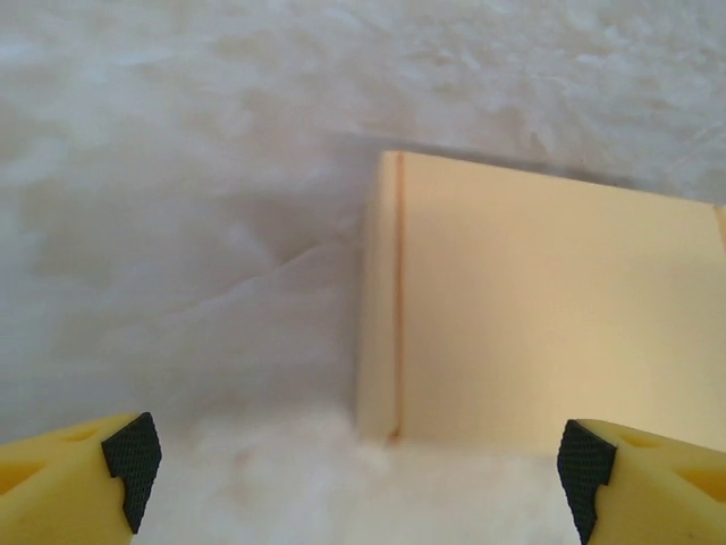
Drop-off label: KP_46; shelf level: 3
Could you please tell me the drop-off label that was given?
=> The drop-off label is KP_46.
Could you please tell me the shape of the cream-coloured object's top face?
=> It looks rectangular.
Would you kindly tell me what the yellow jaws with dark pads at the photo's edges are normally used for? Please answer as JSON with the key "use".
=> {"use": "gripping and holding objects"}
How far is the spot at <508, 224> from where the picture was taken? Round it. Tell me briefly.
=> The depth is 0.16 m.
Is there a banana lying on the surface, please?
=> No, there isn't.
